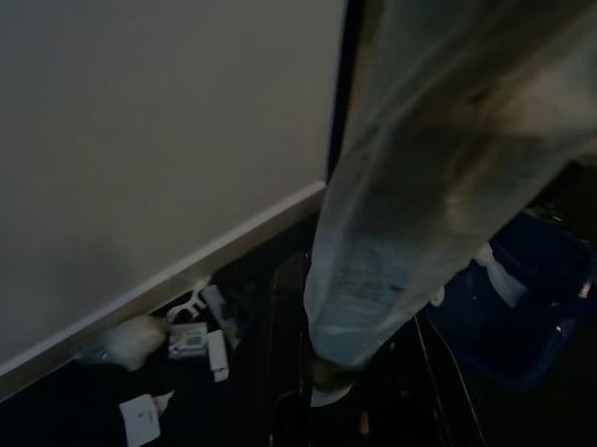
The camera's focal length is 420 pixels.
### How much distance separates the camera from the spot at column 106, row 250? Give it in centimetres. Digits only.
42.8

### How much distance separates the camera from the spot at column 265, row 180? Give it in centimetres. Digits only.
49.6

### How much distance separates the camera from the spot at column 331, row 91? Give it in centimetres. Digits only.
43.9

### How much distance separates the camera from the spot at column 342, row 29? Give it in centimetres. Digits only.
37.3

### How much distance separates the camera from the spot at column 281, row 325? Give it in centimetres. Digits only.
7.1

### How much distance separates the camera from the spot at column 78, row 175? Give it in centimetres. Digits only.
33.7

